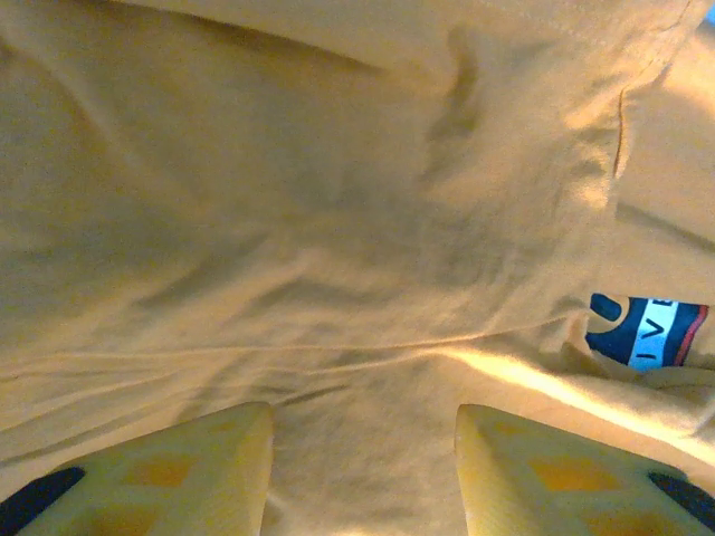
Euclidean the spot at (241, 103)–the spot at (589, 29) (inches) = 5
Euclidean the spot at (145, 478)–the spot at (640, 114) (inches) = 8
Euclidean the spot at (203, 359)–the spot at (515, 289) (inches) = 5
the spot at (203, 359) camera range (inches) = 6
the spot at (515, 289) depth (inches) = 7
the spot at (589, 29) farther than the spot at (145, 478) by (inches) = 3
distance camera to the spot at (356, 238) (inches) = 6
